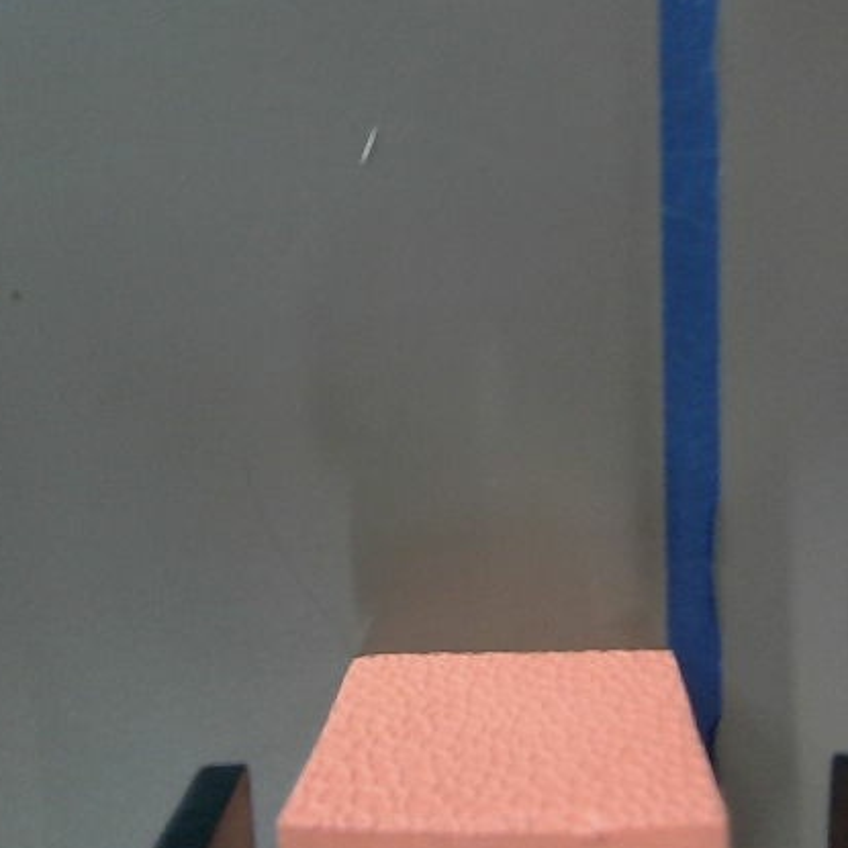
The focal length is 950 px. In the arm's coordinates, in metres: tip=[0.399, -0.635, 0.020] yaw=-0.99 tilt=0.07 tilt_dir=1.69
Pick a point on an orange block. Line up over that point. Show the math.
Orange block: at (493, 789)
Where the gripper would land: (534, 782)
Gap right in the picture ≈ -0.006 m
Gap up in the picture ≈ 0.013 m
Picture right, in the arm's axes = (cos(yaw), sin(yaw)) = (cos(-0.99), sin(-0.99)) = (0.549, -0.836)
Picture up, in the arm's axes = (-sin(yaw), cos(yaw)) = (0.836, 0.549)
Move = gap right × picture right + gap up × picture up = -0.006 × (0.549, -0.836) + 0.013 × (0.836, 0.549) = (0.008, 0.012) m
New position = tip + move = (0.399, -0.635) + (0.008, 0.012) = (0.407, -0.623) m
Length of the move = √(0.008² + 0.012²) = 0.014 m
Already lined up (within 0.02 m)? 0.014 < 0.02, so yes
